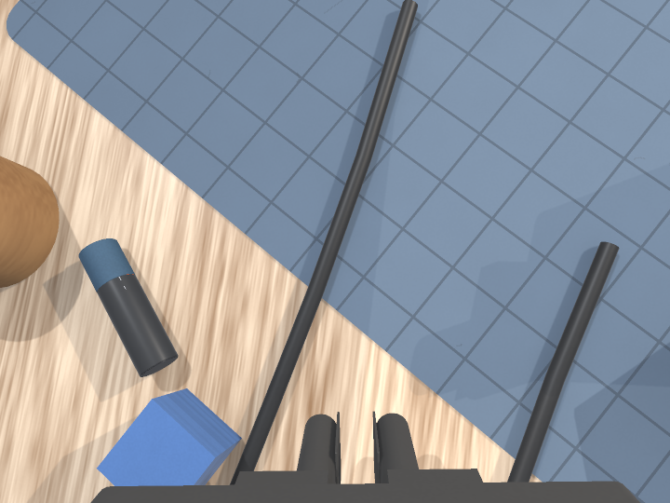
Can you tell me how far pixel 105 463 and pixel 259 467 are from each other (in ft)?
0.163

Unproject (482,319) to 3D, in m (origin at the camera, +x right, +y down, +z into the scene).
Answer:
(0.051, 0.023, 0.174)

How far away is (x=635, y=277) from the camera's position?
0.170m

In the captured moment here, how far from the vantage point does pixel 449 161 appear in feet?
0.601

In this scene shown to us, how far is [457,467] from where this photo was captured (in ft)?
0.553

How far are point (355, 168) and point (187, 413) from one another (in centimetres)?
10.1

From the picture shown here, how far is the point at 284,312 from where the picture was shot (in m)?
0.183

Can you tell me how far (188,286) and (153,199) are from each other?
3.7 centimetres

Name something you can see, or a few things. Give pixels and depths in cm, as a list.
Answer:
- battery (127, 306): 17.6 cm
- block (170, 444): 15.4 cm

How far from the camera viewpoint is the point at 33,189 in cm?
18.6

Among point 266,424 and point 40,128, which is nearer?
point 266,424

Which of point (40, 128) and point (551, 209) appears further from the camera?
point (40, 128)

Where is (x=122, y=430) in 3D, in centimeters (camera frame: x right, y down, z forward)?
(-7.7, 6.5, 18.4)

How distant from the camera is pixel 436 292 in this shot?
177 mm

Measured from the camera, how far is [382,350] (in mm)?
177

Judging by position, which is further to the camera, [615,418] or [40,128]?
[40,128]

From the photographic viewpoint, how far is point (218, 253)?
0.620 ft

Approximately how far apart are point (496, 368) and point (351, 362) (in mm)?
49
